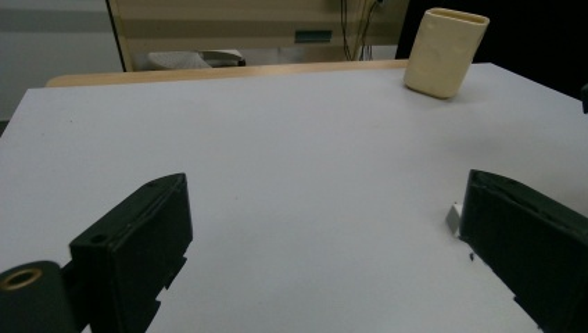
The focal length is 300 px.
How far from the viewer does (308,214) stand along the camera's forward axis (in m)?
0.242

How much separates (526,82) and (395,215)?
51.6cm

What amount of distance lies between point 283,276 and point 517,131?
388mm

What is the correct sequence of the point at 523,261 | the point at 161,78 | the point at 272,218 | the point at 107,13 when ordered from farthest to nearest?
1. the point at 107,13
2. the point at 161,78
3. the point at 272,218
4. the point at 523,261

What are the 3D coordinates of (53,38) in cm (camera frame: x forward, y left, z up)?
(112.1, 90.6, 48.3)

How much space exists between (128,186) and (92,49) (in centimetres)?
125.5

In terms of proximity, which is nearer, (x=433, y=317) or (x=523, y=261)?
(x=523, y=261)

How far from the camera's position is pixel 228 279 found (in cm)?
19.1

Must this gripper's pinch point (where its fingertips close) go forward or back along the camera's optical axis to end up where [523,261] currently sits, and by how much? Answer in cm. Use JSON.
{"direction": "back", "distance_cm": 4.2}

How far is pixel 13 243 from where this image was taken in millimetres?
196

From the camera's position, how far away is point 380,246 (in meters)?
0.224

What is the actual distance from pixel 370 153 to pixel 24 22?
1373 millimetres

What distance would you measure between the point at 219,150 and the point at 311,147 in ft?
0.308

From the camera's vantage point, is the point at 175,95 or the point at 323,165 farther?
the point at 175,95

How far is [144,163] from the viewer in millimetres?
272

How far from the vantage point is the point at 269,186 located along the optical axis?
264 millimetres

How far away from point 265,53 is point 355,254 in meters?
2.166

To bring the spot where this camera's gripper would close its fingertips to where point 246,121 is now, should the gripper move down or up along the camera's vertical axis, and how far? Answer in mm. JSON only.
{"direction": "up", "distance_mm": 60}

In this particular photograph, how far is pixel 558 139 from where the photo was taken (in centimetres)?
39.3

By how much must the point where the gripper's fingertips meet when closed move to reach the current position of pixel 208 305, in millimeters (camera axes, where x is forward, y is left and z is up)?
(63, 60, -75)

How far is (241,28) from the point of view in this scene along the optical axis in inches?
55.92

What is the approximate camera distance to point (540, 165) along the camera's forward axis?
33.5 cm

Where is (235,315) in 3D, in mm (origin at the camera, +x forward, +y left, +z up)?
(174, 34, -86)

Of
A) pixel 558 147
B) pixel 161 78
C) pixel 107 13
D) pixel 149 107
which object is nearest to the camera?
pixel 149 107

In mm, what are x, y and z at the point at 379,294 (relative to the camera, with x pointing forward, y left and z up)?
(193, -55, -82)

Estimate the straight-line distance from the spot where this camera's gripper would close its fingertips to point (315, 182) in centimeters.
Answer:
16.2

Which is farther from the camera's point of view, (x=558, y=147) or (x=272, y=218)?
(x=558, y=147)
